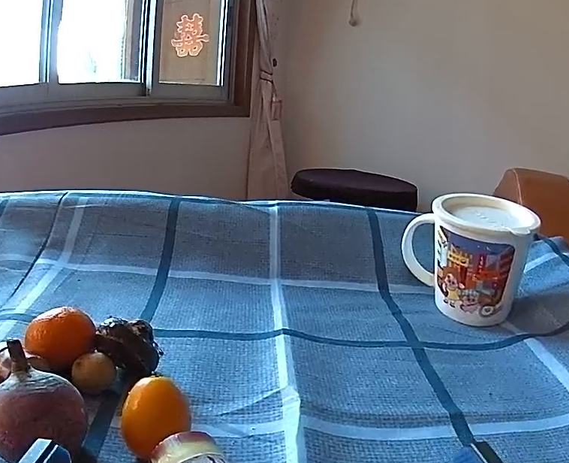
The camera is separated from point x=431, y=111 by 91 in.
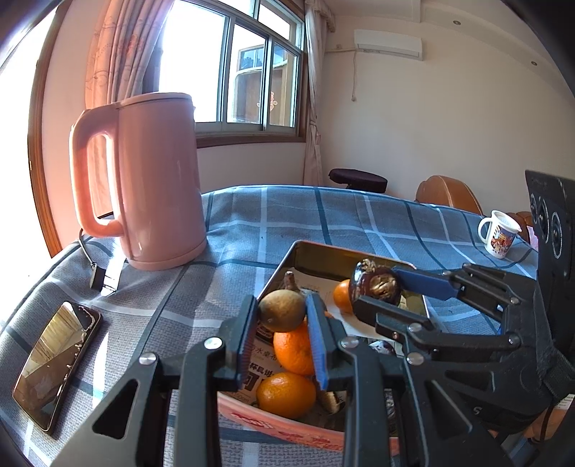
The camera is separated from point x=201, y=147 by 43 in.
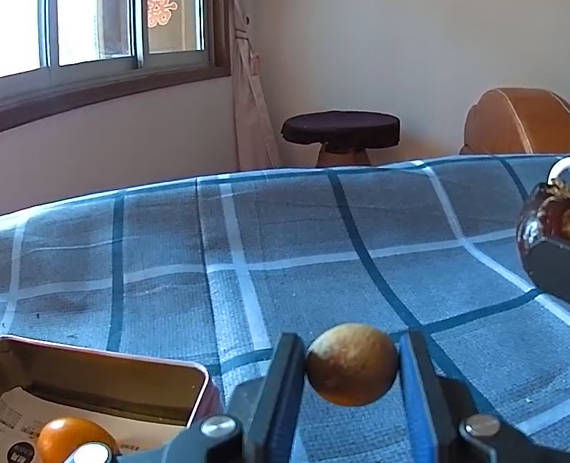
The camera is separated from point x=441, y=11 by 80 in.
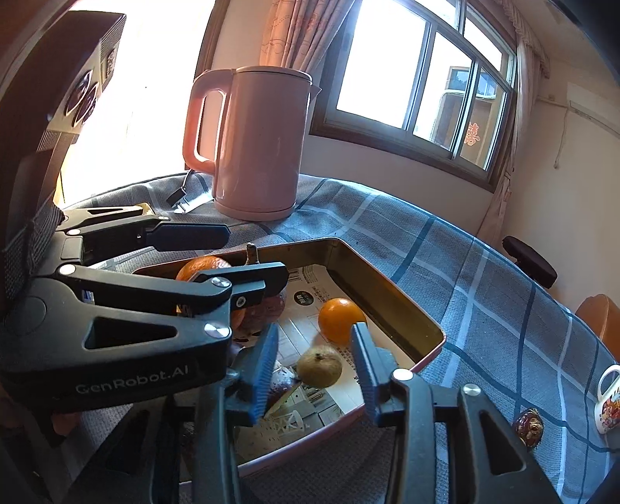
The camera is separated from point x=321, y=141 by 40 in.
